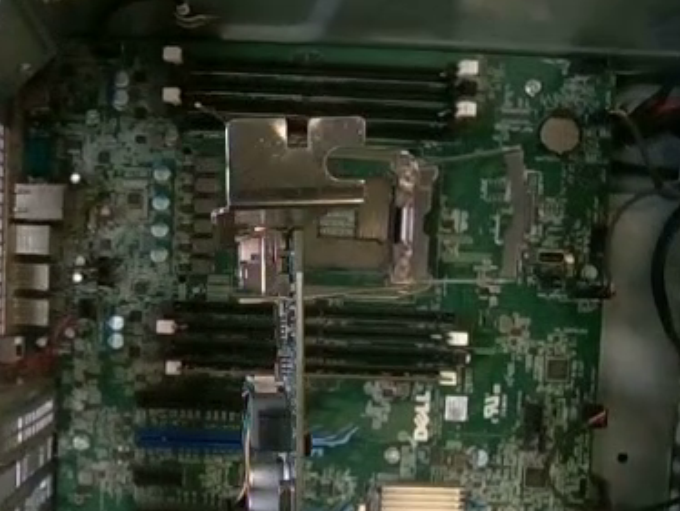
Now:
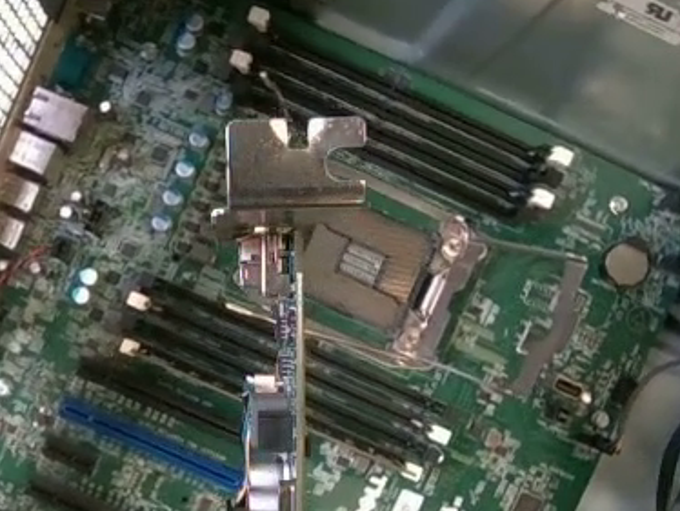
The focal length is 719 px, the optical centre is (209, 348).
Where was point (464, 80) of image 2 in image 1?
[363, 37]
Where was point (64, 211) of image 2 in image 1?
[75, 277]
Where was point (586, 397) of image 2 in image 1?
[569, 259]
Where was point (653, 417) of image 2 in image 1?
[631, 253]
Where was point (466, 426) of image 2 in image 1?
[478, 323]
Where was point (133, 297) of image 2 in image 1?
[160, 325]
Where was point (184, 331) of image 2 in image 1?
[213, 337]
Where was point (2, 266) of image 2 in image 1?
[43, 342]
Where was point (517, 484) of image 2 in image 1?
[541, 354]
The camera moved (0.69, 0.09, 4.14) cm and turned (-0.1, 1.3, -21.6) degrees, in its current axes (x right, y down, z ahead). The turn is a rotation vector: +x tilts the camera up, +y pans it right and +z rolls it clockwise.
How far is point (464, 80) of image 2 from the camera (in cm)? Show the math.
Same point in image 1: (363, 37)
Lens distortion: small
Without the rotation = (363, 37) rotated by (0.1, -1.3, 21.6) degrees = (450, 113)
Disparity in y = 113 - 80 = 33 px
Pixels from centre = 113 - 348 = -235 px
Depth = (focal length * move down - pixels from centre * move ahead) / disparity = (719 * 0.09 - (-235) * 4.14) / 33 = (64.71 - (-972.9)) / 33 = 1037.61 / 33 = 31.4 cm
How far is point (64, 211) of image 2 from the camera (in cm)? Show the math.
Same point in image 1: (75, 277)
Lens distortion: small
Without the rotation = (75, 277) rotated by (0.1, -1.3, 21.6) degrees = (94, 228)
Disparity in x = 94 - 64 = 30 px
Pixels from centre = 94 - 209 = -115 px
Depth = (focal length * move right - pixels from centre * move ahead) / disparity = (719 * 0.69 - (-115) * 4.14) / 30 = (496.11 - (-476.1)) / 30 = 972.21 / 30 = 32.4 cm
